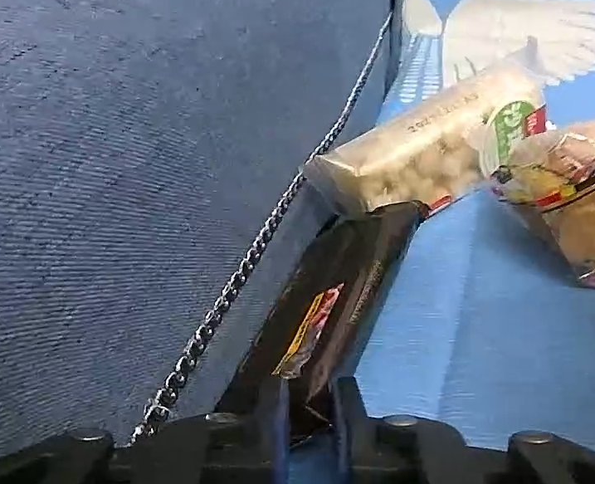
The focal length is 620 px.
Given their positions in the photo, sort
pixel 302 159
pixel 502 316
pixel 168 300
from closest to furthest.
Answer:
pixel 168 300 → pixel 502 316 → pixel 302 159

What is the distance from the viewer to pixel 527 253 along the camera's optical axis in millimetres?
232

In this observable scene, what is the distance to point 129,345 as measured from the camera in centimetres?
12.7

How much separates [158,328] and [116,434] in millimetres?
28

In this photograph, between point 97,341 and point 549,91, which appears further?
point 549,91

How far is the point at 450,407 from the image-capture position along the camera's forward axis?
0.588ft

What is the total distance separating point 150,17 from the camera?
0.14m

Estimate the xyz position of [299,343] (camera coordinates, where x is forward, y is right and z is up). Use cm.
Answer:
(17.4, 0.0, -2.9)

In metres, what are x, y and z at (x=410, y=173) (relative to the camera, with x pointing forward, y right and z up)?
(0.248, 0.046, 0.028)

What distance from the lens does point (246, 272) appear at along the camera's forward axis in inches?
7.40

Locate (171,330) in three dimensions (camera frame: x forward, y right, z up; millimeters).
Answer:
(144, -30, -21)

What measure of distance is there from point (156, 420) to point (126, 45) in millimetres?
85

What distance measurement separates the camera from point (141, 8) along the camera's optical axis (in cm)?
13.4

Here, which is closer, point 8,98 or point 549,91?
point 8,98

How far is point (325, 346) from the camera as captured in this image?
0.16 meters

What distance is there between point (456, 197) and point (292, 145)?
0.276 ft

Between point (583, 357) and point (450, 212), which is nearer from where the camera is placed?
point (583, 357)

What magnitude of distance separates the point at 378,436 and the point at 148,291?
0.06 metres

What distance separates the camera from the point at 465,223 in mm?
256

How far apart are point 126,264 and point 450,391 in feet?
0.36

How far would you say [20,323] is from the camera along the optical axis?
3.73 inches

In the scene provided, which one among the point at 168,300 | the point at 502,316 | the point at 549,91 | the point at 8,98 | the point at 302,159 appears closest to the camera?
the point at 8,98

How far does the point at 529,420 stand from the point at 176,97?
0.440 feet
